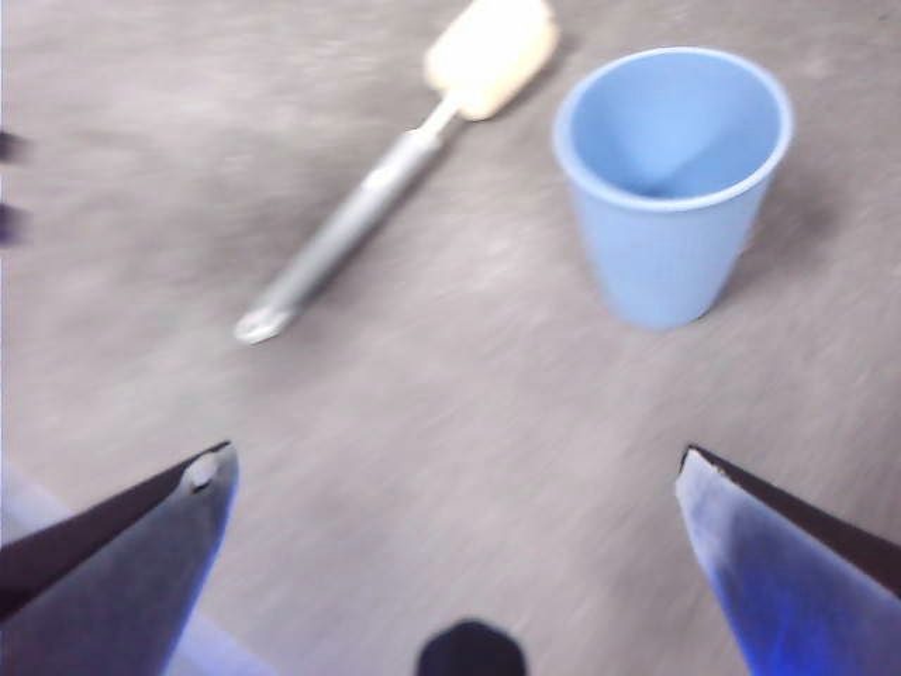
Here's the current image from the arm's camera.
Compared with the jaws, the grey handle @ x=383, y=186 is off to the left.
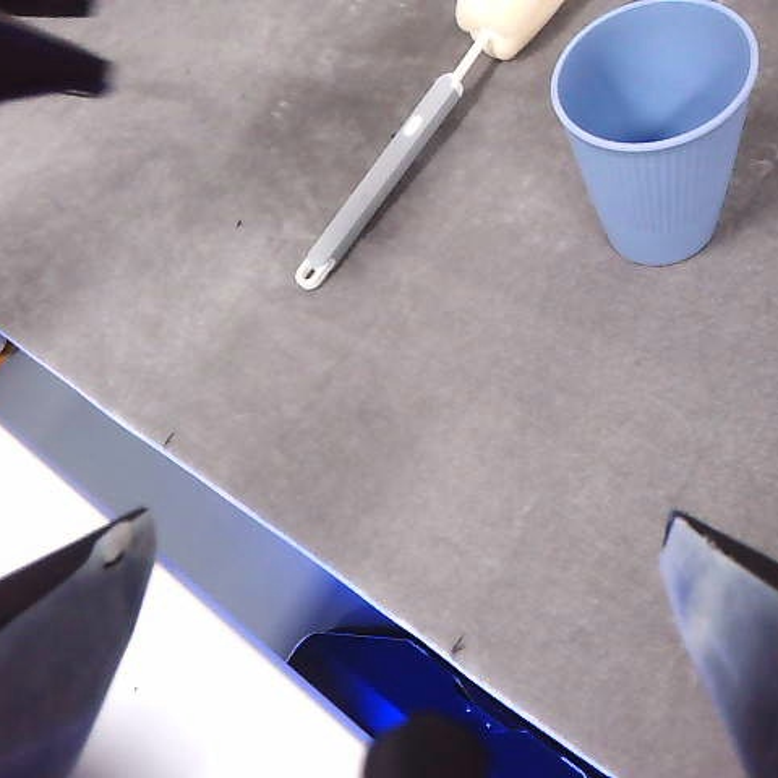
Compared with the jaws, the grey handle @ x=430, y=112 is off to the right.
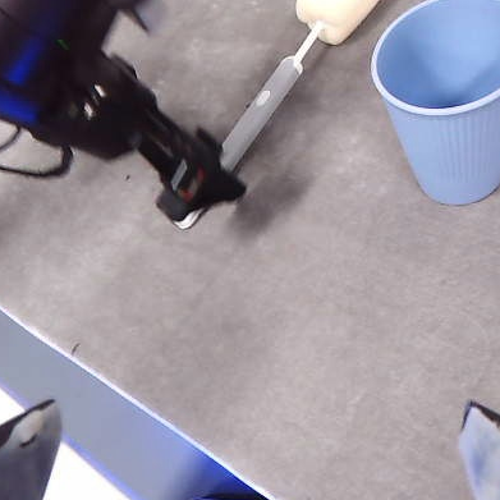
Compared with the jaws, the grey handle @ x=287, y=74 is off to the right.
